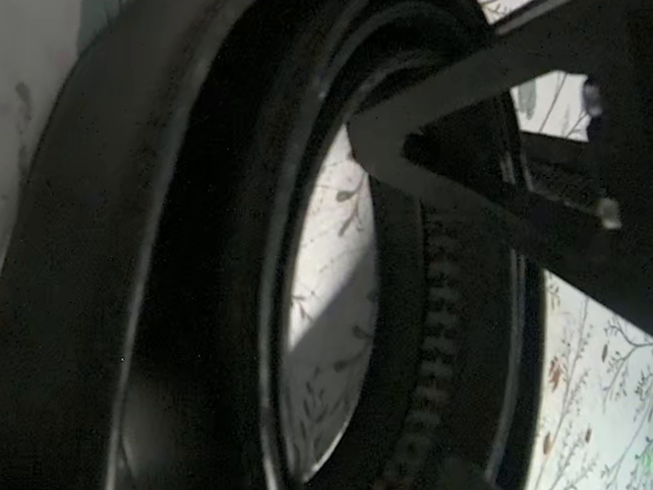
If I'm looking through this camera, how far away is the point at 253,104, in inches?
Roughly 4.1 inches.
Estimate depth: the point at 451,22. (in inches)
Estimated at 6.0 inches.
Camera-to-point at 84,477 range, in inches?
The camera is 3.5 inches from the point at 84,477.
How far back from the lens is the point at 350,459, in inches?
The camera is 7.1 inches from the point at 350,459.
